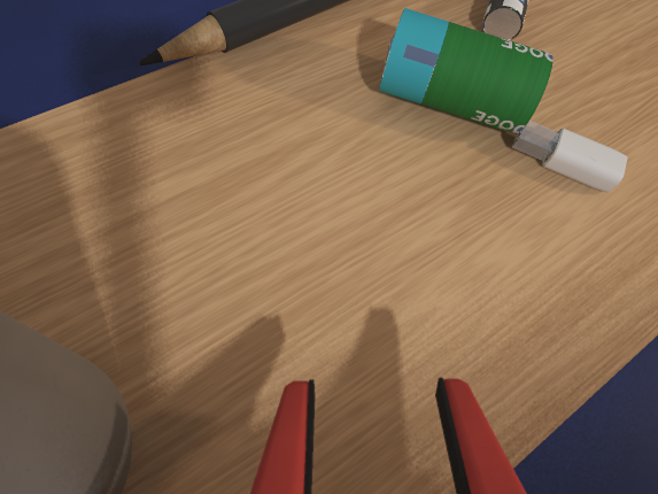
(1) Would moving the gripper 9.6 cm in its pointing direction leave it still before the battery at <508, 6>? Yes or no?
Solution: Yes
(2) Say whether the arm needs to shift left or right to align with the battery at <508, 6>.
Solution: right
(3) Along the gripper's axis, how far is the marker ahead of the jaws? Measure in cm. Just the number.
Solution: 14.2
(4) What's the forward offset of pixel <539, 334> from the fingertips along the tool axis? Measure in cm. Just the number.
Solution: 3.8
